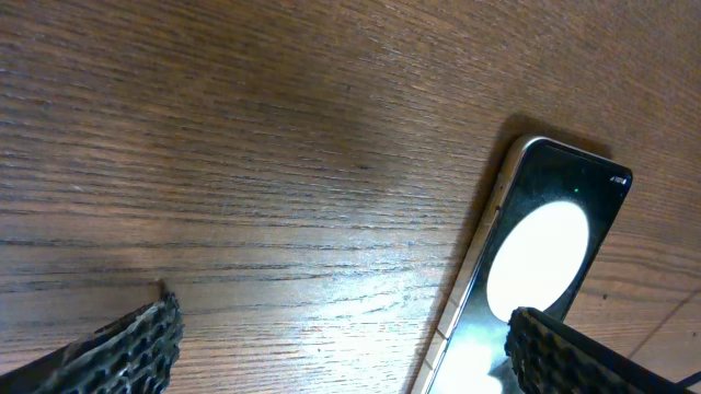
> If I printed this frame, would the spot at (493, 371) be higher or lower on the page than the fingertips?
Lower
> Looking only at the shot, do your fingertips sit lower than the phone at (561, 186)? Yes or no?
Yes
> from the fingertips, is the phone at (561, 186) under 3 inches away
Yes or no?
No
